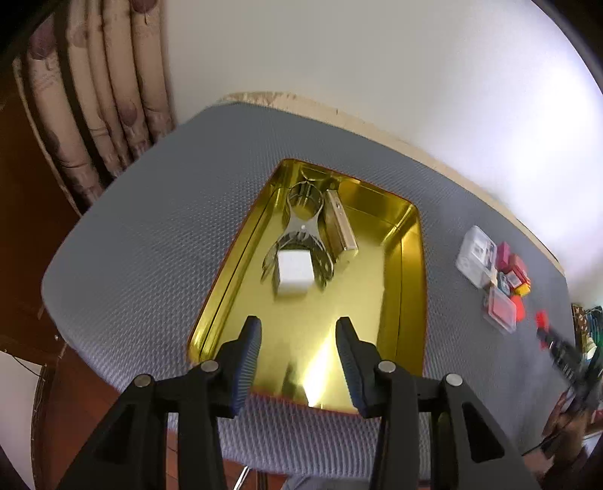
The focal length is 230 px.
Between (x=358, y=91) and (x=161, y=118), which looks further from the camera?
(x=161, y=118)

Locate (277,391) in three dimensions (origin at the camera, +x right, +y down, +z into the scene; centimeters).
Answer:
(-1.7, 11.4, 17.5)

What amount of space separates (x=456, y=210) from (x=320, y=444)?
416 mm

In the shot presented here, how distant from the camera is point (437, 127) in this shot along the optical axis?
37.6cm

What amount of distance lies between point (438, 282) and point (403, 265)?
0.221ft

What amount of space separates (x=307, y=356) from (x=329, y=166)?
0.271m

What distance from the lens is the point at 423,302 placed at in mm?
184

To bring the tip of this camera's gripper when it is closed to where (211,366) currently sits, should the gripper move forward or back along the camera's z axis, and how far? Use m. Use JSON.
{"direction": "back", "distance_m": 0.057}

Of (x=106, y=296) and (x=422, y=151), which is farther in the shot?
(x=422, y=151)

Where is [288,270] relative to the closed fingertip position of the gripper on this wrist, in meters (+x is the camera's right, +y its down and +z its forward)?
(-0.008, -0.025, 0.065)

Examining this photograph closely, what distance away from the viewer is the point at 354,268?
24.5cm

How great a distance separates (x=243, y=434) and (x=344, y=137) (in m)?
0.472

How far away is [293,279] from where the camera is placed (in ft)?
0.634

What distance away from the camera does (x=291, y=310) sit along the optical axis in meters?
0.212

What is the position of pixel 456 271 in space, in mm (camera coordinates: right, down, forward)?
(224, 17, 272)

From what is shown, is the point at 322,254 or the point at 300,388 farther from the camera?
the point at 322,254

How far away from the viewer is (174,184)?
10.71 inches

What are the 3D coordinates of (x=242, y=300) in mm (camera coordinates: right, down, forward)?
(-52, 39, 209)

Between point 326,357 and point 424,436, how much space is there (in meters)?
0.147

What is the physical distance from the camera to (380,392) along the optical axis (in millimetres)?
66

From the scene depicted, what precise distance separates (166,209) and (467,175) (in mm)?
620

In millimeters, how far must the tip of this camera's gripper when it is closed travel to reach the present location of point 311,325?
83

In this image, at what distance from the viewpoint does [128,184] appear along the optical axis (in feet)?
0.864

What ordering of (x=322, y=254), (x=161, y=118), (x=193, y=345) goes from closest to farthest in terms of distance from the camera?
(x=193, y=345) < (x=322, y=254) < (x=161, y=118)

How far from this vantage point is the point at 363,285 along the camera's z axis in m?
0.237

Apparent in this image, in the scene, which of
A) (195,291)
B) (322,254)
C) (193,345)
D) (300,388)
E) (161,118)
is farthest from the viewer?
(161,118)

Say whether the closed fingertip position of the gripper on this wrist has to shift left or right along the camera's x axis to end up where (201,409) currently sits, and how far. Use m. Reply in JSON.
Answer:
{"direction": "left", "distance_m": 0.029}
